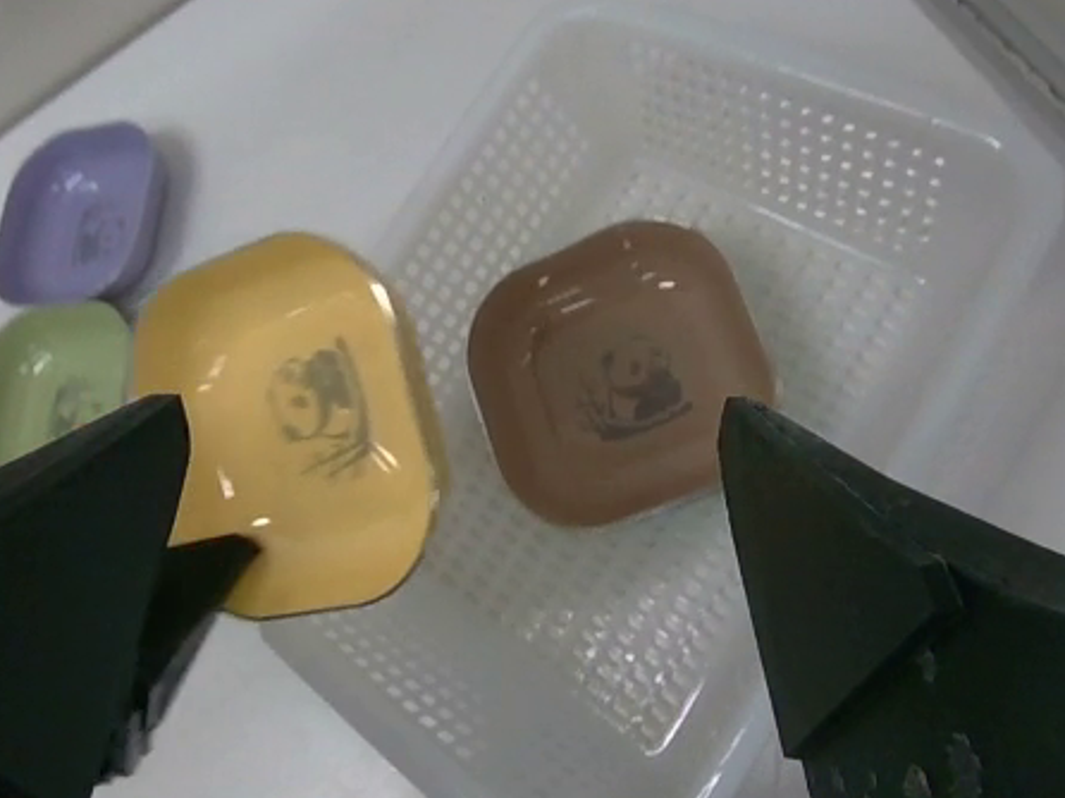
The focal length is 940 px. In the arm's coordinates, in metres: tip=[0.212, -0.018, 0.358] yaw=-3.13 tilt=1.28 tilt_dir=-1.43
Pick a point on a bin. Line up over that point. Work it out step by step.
Bin: pixel (822, 166)
Where the gripper would land: (772, 593)
Error right in the picture ≈ 0.051 m
Error up in the picture ≈ 0.192 m
Picture right, in the arm's axes = (cos(yaw), sin(yaw)) = (cos(-3.13), sin(-3.13)) = (-1.000, -0.012)
Picture up, in the arm's axes = (-sin(yaw), cos(yaw)) = (0.012, -1.000)
Move = error right · picture right + error up · picture up = 0.051 · (-1.000, -0.012) + 0.192 · (0.012, -1.000) = (-0.049, -0.193) m
Target = tip + move = (0.212, -0.018) + (-0.049, -0.193) = (0.163, -0.211) m
Distance to move = √((-0.049)² + (-0.193)²) = 0.199 m
Lined up before the move (within 0.02 m)? 0.199 ≥ 0.02, so no
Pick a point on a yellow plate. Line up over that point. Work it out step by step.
Yellow plate: pixel (299, 416)
Where the gripper would land: (772, 593)
Error right in the picture ≈ -0.164 m
Error up in the picture ≈ 0.064 m
Picture right, in the arm's axes = (cos(yaw), sin(yaw)) = (cos(-3.13), sin(-3.13)) = (-1.000, -0.012)
Picture up, in the arm's axes = (-sin(yaw), cos(yaw)) = (0.012, -1.000)
Move = error right · picture right + error up · picture up = -0.164 · (-1.000, -0.012) + 0.064 · (0.012, -1.000) = (0.165, -0.062) m
Target = tip + move = (0.212, -0.018) + (0.165, -0.062) = (0.377, -0.080) m
Distance to move = √(0.165² + (-0.062)²) = 0.176 m
Lined up before the move (within 0.02 m)? 0.176 ≥ 0.02, so no
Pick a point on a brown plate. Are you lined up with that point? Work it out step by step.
Brown plate: pixel (619, 366)
Where the gripper would land: (772, 593)
Error right in the picture ≈ -0.061 m
Error up in the picture ≈ 0.112 m
Picture right, in the arm's axes = (cos(yaw), sin(yaw)) = (cos(-3.13), sin(-3.13)) = (-1.000, -0.012)
Picture up, in the arm's axes = (-sin(yaw), cos(yaw)) = (0.012, -1.000)
Move = error right · picture right + error up · picture up = -0.061 · (-1.000, -0.012) + 0.112 · (0.012, -1.000) = (0.062, -0.111) m
Target = tip + move = (0.212, -0.018) + (0.062, -0.111) = (0.274, -0.129) m
Distance to move = √(0.062² + (-0.111)²) = 0.127 m
Lined up (within 0.02 m)? 0.127 ≥ 0.02, so no
